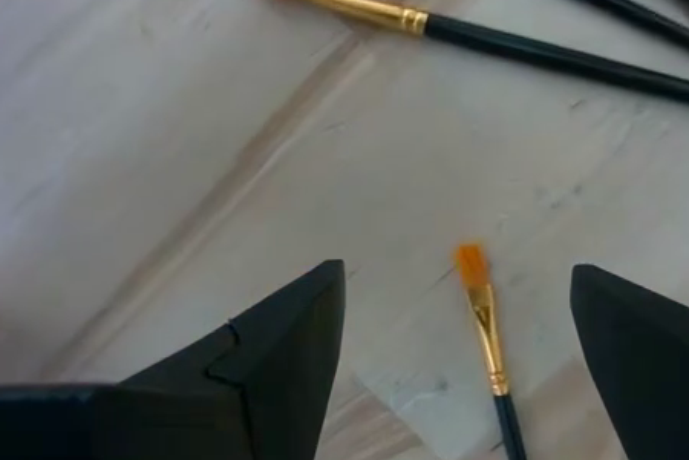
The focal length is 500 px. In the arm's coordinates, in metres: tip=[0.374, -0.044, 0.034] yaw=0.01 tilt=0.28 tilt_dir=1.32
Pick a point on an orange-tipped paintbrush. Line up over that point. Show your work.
Orange-tipped paintbrush: pixel (469, 255)
Where the gripper would land: (446, 261)
Offset right in the picture ≈ 0.006 m
Offset up in the picture ≈ 0.002 m
Picture right, in the arm's axes = (cos(yaw), sin(yaw)) = (cos(0.01), sin(0.01)) = (1.000, 0.010)
Picture up, in the arm's axes = (-sin(yaw), cos(yaw)) = (-0.010, 1.000)
Move = offset right × picture right + offset up × picture up = 0.006 × (1.000, 0.010) + 0.002 × (-0.010, 1.000) = (0.006, 0.002) m
Goal = tip + move = (0.374, -0.044) + (0.006, 0.002) = (0.380, -0.042) m
Length of the move = √(0.006² + 0.002²) = 0.006 m
Already lined up (within 0.02 m)? 0.006 < 0.02, so yes
